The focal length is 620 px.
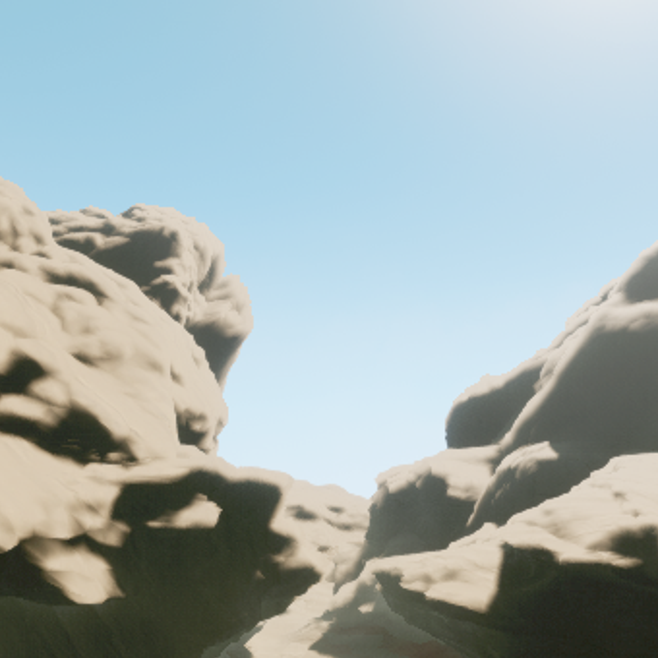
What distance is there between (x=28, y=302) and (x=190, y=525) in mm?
17055

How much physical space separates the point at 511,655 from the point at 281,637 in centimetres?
4285

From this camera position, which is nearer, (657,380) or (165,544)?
(165,544)

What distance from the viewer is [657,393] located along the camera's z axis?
62.3 metres

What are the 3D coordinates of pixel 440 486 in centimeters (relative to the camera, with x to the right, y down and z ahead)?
(1322, 1854, 6994)

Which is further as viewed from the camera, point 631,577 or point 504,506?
point 504,506

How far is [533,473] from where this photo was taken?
193ft

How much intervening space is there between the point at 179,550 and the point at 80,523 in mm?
3944

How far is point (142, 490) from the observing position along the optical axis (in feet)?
92.6

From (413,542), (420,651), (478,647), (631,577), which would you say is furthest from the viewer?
(413,542)

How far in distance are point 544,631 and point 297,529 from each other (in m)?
15.1

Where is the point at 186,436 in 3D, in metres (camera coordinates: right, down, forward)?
(-8.32, 6.73, 39.38)

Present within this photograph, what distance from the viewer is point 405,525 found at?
252ft

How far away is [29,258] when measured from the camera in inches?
1634

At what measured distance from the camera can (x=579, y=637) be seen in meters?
31.3

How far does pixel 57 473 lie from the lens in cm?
2721

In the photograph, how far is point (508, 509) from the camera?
59.3m

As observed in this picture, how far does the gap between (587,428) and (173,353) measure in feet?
151

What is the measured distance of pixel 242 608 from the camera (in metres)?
26.9

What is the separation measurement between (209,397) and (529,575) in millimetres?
23026

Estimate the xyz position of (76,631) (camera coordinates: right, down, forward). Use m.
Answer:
(-9.67, 12.02, 25.67)

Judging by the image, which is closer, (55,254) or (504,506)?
(55,254)

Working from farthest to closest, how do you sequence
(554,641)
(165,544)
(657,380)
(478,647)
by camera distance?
(657,380)
(478,647)
(554,641)
(165,544)
